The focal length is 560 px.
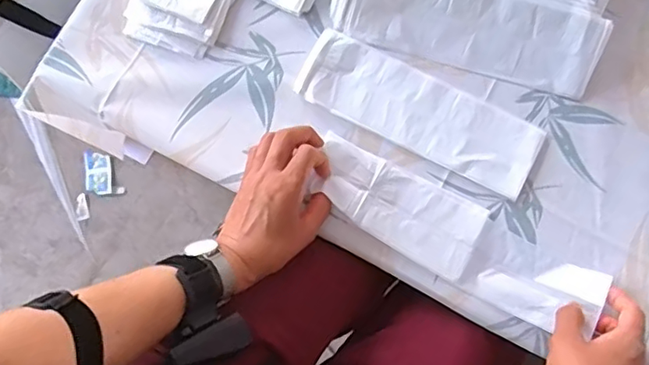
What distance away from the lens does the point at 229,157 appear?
570mm

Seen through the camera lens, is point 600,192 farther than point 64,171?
No

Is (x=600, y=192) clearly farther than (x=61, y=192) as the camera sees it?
No

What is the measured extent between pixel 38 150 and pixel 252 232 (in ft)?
2.64

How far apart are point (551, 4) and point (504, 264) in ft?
0.88

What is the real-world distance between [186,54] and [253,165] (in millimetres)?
158

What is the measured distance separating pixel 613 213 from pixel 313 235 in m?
0.31

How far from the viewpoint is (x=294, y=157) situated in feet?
1.69

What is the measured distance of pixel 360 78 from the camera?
587mm

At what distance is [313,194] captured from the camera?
1.787ft

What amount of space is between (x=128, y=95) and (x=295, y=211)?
22.7cm

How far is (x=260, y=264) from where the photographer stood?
0.50 meters

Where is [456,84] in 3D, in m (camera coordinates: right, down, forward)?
(0.141, -0.104, 0.592)

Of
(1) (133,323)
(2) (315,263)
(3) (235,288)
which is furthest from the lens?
(2) (315,263)

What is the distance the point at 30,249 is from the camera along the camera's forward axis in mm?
1093

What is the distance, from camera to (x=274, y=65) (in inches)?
23.22

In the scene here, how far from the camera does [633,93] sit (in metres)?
0.60

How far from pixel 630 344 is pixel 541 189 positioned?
6.80 inches

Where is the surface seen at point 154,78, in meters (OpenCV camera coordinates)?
(-0.179, -0.110, 0.588)

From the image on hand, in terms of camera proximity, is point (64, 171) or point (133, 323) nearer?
point (133, 323)

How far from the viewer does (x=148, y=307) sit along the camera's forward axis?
424 millimetres

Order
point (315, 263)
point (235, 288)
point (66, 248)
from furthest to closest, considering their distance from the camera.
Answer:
point (66, 248) → point (315, 263) → point (235, 288)

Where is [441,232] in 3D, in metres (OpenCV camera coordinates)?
(0.117, 0.051, 0.560)
